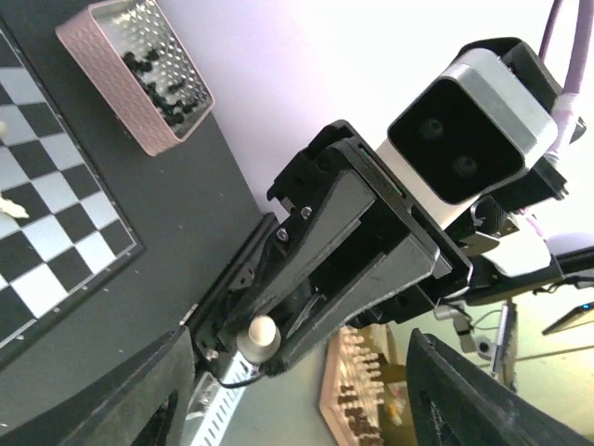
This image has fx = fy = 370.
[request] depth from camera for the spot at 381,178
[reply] 17 centimetres
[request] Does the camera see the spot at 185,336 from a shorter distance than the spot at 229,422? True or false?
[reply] True
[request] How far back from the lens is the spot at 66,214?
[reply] 32 centimetres
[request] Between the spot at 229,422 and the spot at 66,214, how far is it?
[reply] 32 centimetres
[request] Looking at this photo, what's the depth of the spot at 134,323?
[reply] 37 centimetres
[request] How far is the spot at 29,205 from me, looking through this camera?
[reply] 29 centimetres
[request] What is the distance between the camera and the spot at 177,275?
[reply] 46 centimetres
